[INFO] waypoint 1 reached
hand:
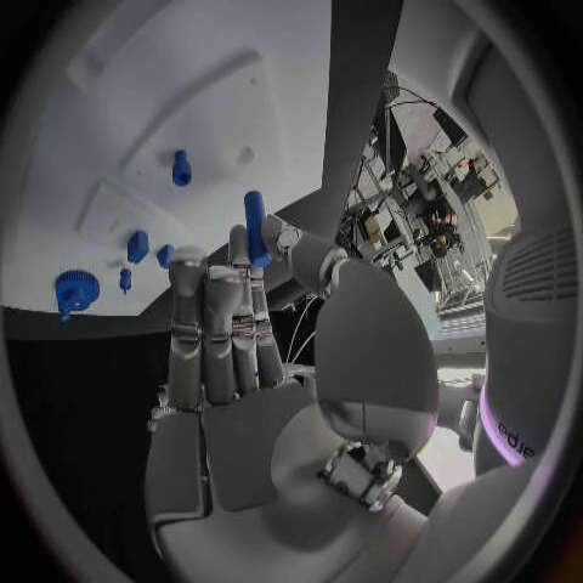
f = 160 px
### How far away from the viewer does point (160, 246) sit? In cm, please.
about 14.6 centimetres

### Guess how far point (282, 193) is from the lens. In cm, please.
about 18.9 centimetres

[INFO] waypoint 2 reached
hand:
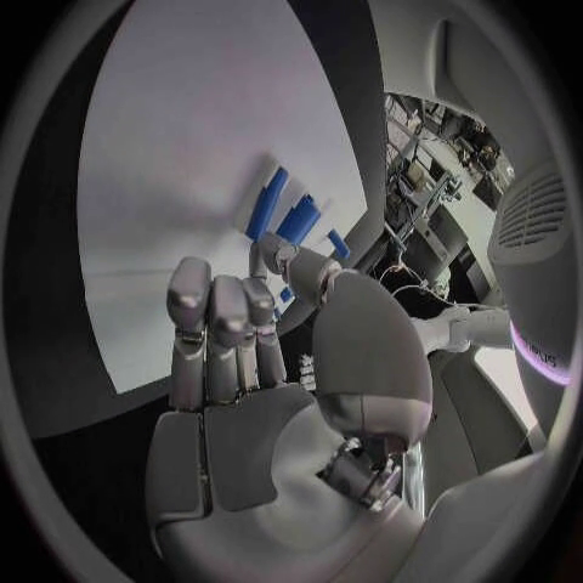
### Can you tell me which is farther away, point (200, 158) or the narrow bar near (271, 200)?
the narrow bar near (271, 200)

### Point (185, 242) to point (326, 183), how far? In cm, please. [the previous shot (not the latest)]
about 19.8 centimetres

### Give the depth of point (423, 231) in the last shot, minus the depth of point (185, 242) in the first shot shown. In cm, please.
72.0 centimetres

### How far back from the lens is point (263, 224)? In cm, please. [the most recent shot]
about 12.6 centimetres

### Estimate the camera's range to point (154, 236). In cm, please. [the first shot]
about 13.1 centimetres

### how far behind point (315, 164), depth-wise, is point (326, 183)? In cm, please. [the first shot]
about 4.2 centimetres

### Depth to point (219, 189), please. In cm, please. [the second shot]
about 10.2 centimetres

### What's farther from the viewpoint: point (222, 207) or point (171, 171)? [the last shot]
point (222, 207)

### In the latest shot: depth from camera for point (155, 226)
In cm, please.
about 8.6 centimetres

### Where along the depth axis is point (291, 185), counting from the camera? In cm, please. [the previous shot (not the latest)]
about 18.3 centimetres

